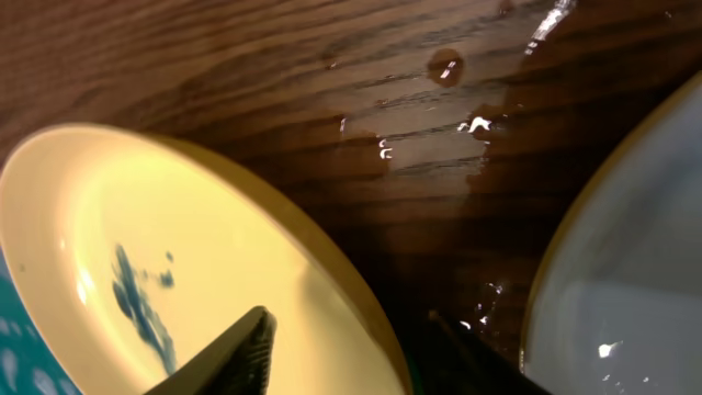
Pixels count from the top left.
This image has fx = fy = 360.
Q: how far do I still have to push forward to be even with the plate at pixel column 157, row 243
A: 4.8 cm.
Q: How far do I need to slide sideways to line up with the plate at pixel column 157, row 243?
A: 7.6 cm to the left.
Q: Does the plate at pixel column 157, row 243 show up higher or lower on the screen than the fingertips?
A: Higher.
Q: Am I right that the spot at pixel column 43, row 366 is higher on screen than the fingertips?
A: No.
